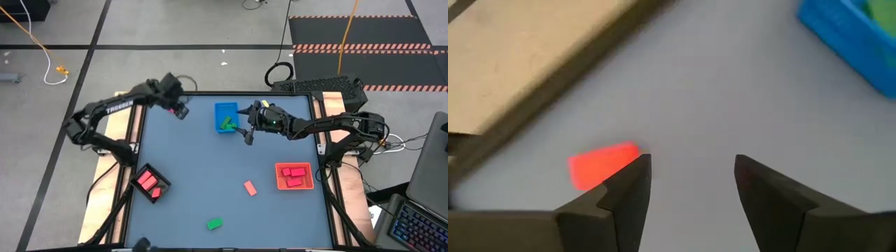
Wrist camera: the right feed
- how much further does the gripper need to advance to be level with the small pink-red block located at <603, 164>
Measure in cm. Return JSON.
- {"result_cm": 7.8}
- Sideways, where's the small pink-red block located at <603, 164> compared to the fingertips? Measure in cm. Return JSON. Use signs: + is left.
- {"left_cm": 7.2}
